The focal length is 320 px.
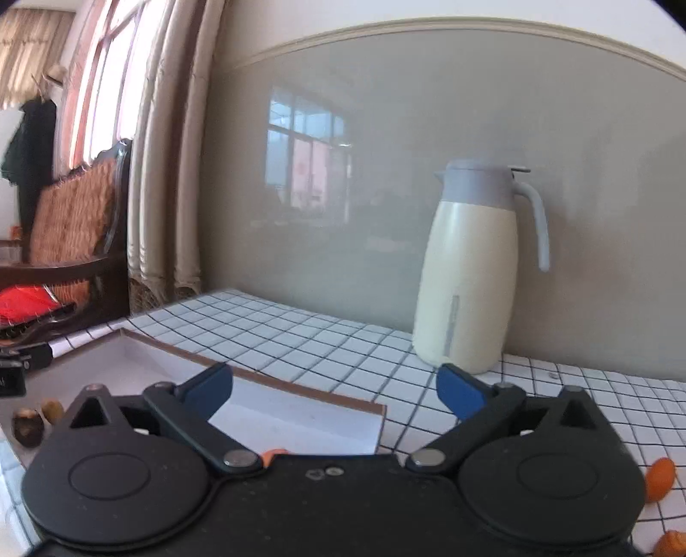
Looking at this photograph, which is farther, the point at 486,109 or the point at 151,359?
the point at 486,109

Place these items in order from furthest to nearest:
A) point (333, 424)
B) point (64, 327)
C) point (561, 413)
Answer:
point (64, 327), point (333, 424), point (561, 413)

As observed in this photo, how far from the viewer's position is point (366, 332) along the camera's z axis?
515 millimetres

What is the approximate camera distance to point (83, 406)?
2.57 inches

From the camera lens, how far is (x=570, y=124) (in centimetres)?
34.3

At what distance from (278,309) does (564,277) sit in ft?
1.628

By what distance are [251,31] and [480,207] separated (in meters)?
0.703

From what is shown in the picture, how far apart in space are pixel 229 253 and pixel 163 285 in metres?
0.178

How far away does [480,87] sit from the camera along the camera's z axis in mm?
397

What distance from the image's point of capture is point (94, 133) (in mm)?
1302

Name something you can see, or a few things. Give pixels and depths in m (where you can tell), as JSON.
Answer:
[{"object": "cream jug", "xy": [469, 274], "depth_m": 0.361}, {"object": "pale round fruit", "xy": [52, 410]}]

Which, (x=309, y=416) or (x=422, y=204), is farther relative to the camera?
(x=422, y=204)

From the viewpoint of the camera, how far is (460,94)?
416 mm

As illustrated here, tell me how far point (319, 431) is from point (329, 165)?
45.4cm

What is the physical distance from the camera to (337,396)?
0.861ft

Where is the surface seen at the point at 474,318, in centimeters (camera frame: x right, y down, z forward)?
(16.9, 3.0, 36.6)

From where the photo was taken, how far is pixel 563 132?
1.157ft

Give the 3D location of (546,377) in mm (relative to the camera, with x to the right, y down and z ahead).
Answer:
(297, 120, 372)
